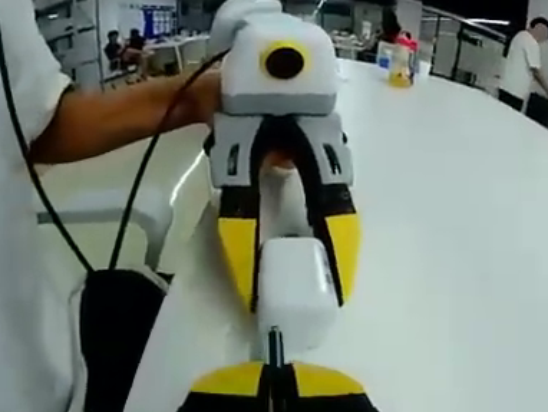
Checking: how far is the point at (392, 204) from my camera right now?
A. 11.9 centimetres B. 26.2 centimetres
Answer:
B. 26.2 centimetres
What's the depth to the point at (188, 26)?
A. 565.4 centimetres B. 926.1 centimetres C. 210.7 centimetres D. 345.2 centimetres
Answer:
A. 565.4 centimetres
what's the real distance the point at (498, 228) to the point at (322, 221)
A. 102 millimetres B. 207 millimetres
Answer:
B. 207 millimetres
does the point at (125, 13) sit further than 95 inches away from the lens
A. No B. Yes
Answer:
B. Yes
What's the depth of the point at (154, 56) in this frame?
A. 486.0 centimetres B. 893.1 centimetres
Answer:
A. 486.0 centimetres
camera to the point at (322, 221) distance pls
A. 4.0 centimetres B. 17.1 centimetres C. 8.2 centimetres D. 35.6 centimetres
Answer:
B. 17.1 centimetres
